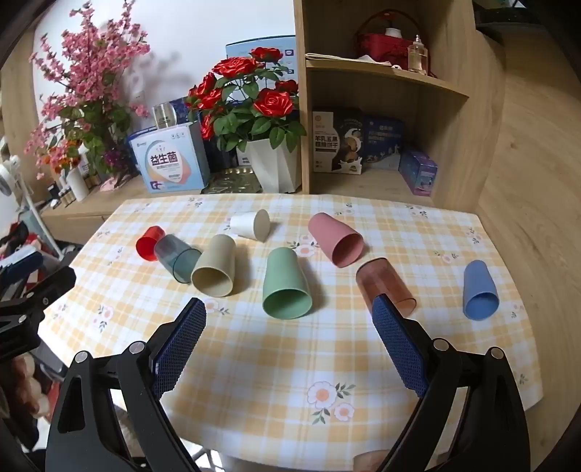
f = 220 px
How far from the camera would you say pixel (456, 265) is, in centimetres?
Estimated at 37.9 centimetres.
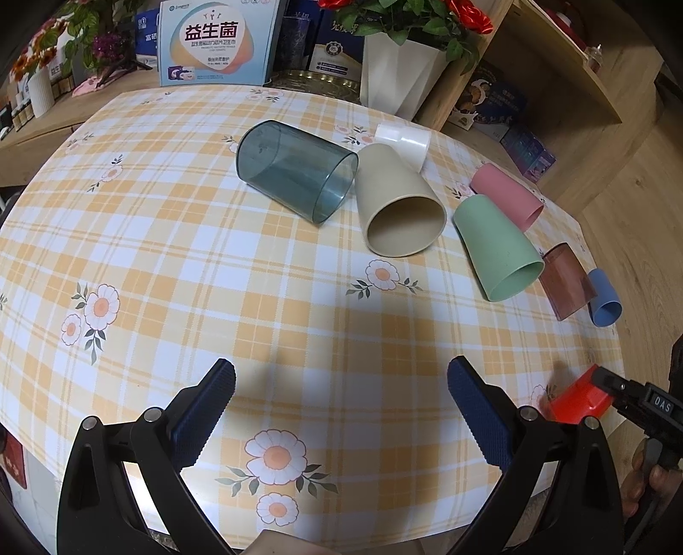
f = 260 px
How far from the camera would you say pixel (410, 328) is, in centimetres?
Estimated at 20.6 centimetres.
